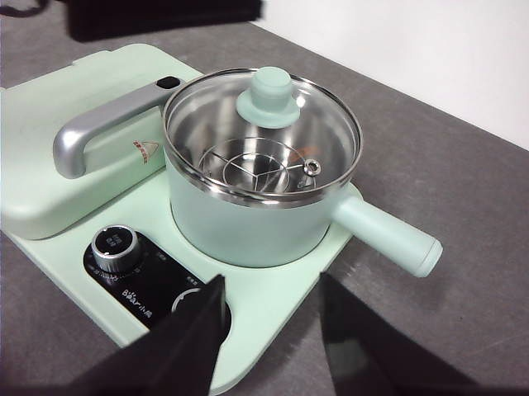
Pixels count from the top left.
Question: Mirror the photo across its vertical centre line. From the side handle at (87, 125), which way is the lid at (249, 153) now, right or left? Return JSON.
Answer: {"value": "left"}

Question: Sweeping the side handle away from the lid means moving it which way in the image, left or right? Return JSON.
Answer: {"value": "left"}

